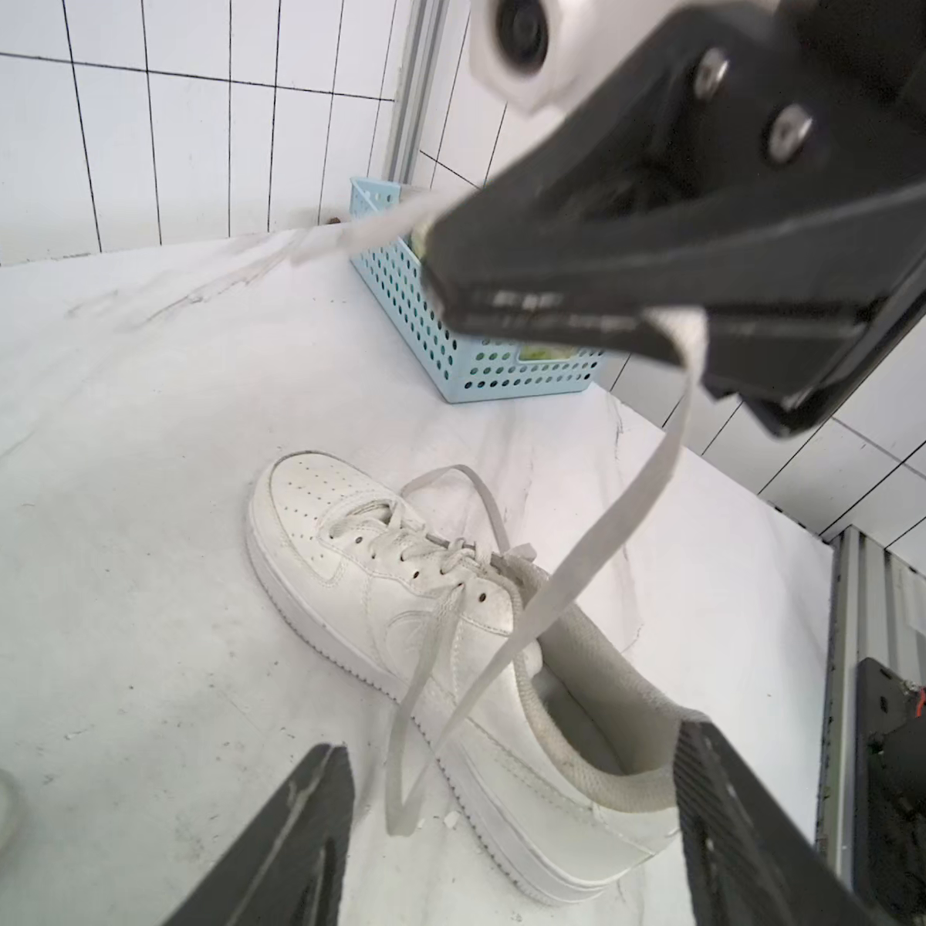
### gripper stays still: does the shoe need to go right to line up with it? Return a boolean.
false

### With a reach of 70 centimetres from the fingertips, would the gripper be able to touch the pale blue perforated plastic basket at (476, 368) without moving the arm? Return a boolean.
true

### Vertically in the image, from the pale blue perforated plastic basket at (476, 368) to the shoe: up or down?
down

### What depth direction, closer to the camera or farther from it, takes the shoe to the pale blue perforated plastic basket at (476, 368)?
farther

